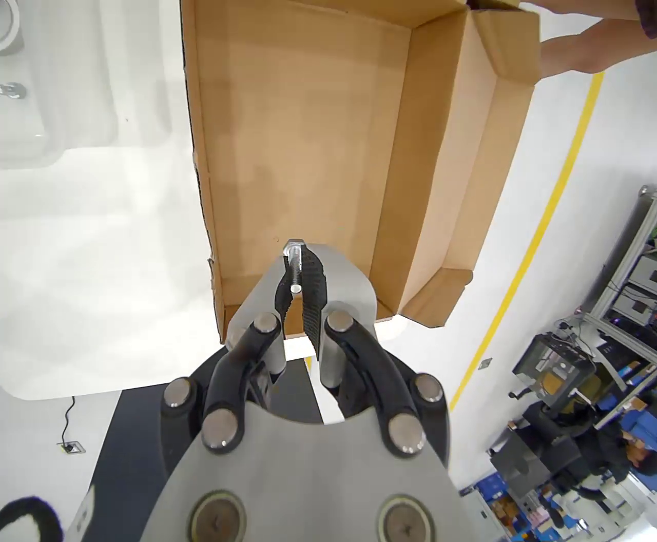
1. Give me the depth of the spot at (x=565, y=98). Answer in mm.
~1097 mm.
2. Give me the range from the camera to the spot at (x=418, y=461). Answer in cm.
~5.2 cm.
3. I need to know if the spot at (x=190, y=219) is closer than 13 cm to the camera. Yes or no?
No.
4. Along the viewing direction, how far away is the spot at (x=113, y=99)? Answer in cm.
~19.8 cm.
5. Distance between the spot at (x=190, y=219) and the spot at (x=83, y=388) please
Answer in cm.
~27.9 cm.
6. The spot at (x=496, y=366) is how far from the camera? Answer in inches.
~83.2 in.
